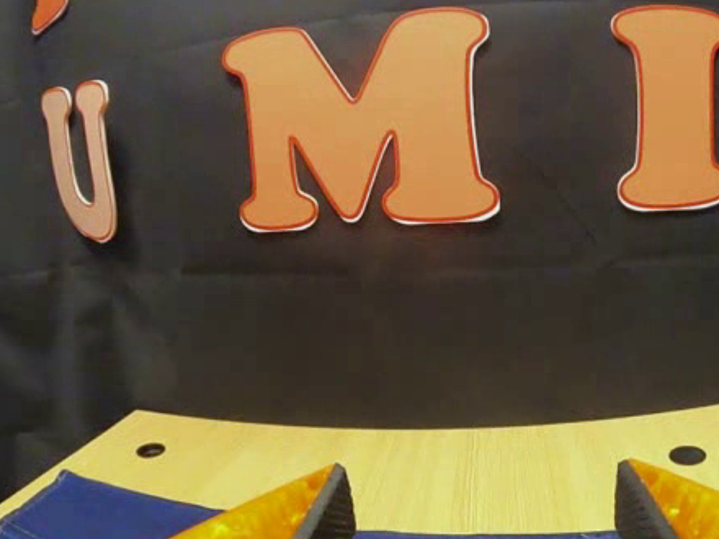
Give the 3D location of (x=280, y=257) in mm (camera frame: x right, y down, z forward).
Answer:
(-112, -18, 733)

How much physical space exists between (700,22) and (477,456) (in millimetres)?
726

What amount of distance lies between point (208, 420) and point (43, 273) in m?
0.415

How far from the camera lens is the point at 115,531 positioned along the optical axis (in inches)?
21.44

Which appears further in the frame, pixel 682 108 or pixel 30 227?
pixel 30 227

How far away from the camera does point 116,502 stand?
0.618m

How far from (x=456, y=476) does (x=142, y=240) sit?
607mm

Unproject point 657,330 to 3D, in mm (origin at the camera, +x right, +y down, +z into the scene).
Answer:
(399, 101, 624)

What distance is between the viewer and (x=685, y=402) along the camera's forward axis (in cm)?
64.5

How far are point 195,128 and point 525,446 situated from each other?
27.44 inches

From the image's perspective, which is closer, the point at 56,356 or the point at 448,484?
the point at 448,484

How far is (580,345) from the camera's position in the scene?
0.657 metres

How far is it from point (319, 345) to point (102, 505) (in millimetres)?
434

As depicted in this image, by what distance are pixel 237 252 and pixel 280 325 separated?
13.5cm

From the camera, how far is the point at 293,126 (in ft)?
2.185

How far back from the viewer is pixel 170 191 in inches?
29.76

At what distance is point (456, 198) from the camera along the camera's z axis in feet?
2.081

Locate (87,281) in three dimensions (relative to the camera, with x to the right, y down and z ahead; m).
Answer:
(-0.480, 0.030, 0.830)

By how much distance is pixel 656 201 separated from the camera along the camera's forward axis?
1.876 ft

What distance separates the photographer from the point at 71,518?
56.6cm

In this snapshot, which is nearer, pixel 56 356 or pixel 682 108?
pixel 682 108
